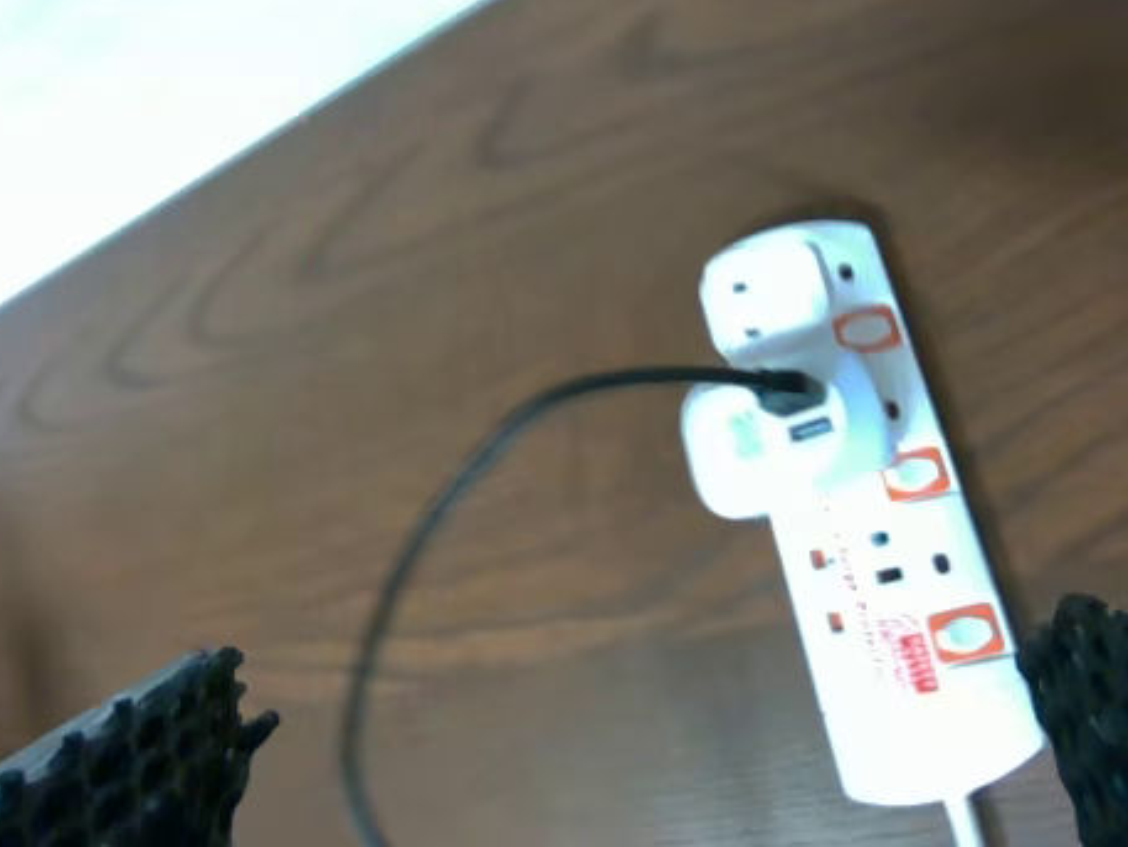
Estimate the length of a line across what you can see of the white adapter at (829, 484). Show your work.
Real size ≈ 20.7 cm
Edges: (743, 239), (940, 801)
Size in the image = √((940 − 743)² + (801 − 239)²) = 596 px
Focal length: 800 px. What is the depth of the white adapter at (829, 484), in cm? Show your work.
Depth = focal length × real size ÷ size in the image = 800 × 20.7 ÷ 596 = 27.8 cm
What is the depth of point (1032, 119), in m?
0.297
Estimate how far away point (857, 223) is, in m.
0.305
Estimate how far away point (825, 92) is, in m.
0.337
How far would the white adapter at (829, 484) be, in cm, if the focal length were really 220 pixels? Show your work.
Depth = focal length × real size ÷ size in the image = 220 × 20.7 ÷ 596 = 7.6 cm
